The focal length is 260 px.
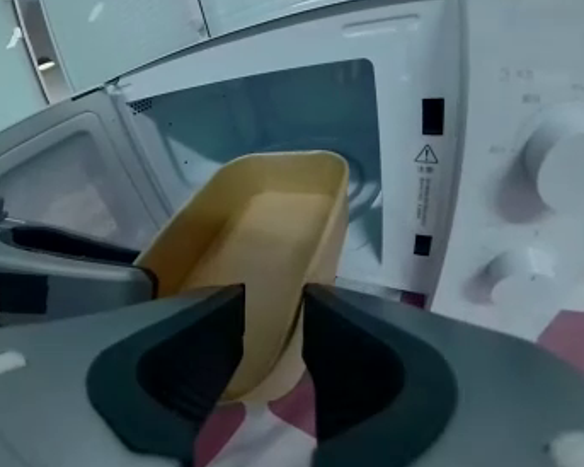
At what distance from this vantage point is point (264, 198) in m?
0.186

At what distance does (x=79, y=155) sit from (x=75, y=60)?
3.996ft

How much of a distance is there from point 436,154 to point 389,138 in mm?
31

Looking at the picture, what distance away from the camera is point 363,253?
0.831 feet

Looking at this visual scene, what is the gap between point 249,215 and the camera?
180 millimetres

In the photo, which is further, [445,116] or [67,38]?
[67,38]

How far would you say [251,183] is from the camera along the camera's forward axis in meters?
0.188

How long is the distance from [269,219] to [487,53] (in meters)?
0.150

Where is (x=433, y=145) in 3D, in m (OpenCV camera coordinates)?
(0.086, -0.048, 0.137)

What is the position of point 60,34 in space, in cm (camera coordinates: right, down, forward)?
(-118.4, -91.0, 74.2)

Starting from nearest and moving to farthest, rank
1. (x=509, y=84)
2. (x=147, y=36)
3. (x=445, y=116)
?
(x=509, y=84) < (x=445, y=116) < (x=147, y=36)

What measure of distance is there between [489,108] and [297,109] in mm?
416

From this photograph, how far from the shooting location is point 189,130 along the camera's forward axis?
357 mm

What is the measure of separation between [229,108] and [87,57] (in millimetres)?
1006

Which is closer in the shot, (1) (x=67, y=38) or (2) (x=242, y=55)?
(2) (x=242, y=55)

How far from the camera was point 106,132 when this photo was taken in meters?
0.242

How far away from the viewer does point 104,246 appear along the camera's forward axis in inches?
5.81

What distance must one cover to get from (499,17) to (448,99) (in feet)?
0.184

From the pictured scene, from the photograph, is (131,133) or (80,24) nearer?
(131,133)

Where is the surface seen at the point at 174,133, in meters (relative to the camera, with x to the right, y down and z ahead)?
(-0.174, -0.140, 0.333)

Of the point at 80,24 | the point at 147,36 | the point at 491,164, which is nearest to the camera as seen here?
the point at 491,164

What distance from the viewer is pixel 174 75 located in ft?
0.603

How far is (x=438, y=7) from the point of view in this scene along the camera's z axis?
0.281ft
